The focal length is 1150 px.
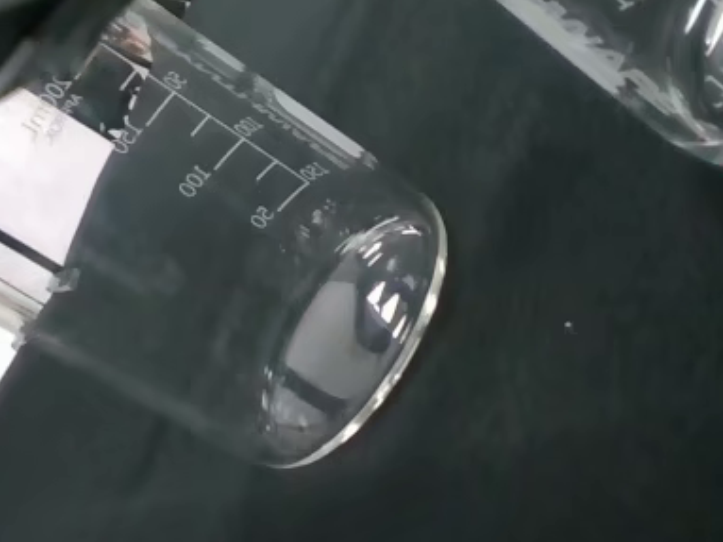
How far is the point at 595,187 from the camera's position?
7.60 inches

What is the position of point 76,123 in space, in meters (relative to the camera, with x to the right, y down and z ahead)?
(-0.049, -0.025, 0.197)

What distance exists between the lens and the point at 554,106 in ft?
0.721

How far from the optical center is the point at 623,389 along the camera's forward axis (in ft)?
0.525

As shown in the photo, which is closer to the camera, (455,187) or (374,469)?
(374,469)

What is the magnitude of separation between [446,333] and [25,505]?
222 mm

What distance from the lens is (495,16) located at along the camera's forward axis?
0.267m

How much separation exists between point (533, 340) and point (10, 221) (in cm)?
9.0

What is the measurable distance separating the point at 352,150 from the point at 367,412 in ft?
0.175

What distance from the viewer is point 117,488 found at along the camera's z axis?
1.021 feet

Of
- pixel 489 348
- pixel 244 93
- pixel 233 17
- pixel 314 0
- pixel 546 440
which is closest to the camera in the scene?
pixel 546 440

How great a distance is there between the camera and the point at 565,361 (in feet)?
0.572

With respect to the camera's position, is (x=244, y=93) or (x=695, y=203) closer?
(x=695, y=203)

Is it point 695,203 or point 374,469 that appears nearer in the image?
point 695,203

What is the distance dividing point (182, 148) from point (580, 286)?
0.258 ft

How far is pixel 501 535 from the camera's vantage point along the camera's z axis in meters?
0.165

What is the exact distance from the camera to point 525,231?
204 mm

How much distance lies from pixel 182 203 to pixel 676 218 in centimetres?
9.3

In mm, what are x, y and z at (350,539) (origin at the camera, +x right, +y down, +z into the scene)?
(-2, 46, 198)

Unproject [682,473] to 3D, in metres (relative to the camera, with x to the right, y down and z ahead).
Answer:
(0.039, 0.025, 0.143)

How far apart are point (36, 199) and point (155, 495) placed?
0.111 metres

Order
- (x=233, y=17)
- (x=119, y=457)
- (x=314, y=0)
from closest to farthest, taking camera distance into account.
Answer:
(x=119, y=457), (x=314, y=0), (x=233, y=17)

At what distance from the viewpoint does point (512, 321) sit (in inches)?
7.56
